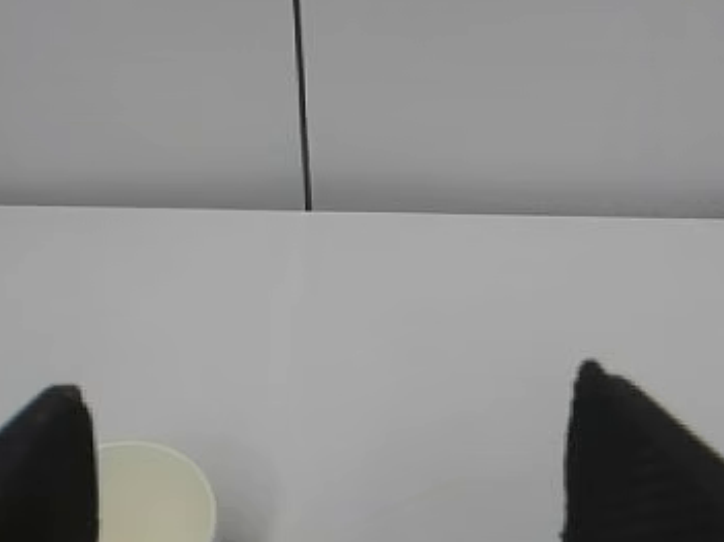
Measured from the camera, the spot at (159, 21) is 587 millimeters away.
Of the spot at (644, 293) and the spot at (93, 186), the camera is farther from the spot at (93, 186).
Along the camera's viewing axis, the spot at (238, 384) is 518 millimeters out.
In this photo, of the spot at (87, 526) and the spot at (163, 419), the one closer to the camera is the spot at (87, 526).
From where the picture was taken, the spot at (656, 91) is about 598 millimeters away.
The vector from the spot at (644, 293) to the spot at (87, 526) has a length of 490 millimeters.
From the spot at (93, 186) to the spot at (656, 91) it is 361 millimeters.
